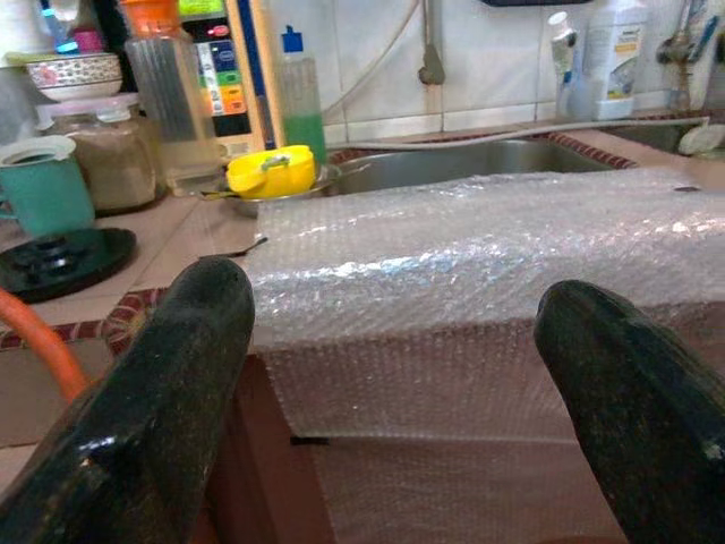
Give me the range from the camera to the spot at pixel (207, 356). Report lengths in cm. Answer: 7.4 cm
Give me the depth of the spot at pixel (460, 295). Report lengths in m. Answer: 0.395 m
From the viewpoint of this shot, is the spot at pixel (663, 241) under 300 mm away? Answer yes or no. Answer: no
